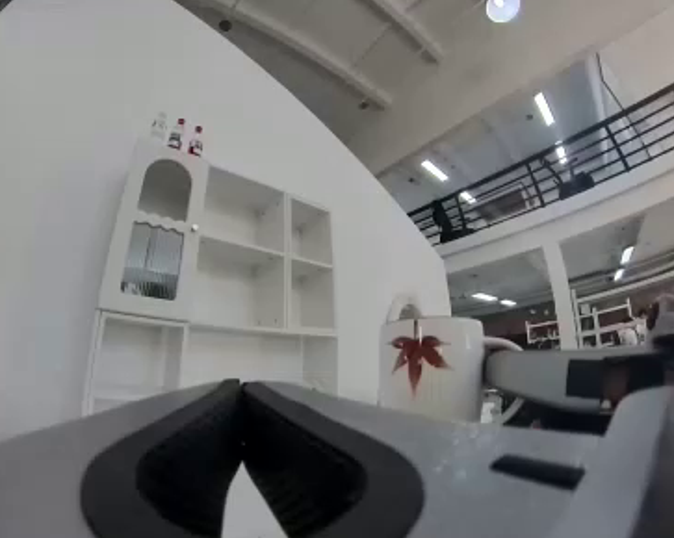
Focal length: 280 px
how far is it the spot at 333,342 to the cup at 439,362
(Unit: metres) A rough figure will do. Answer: Roughly 1.2 meters.
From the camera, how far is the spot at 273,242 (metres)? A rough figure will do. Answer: Roughly 1.3 meters.
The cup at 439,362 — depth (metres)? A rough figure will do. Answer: Maybe 0.2 meters.
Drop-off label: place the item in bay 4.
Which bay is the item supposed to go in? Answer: Bay 4
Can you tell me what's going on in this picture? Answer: A low, tilted view past a gripper shows a white mug with a red maple leaf, a white shelving unit against a white wall, and an upper level with black railings in a large indoor space.
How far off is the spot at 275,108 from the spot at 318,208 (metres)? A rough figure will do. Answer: It's about 1.0 meters.
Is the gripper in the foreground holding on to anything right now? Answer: The black fingertips of the gripper in the foreground don't appear to be holding anything.
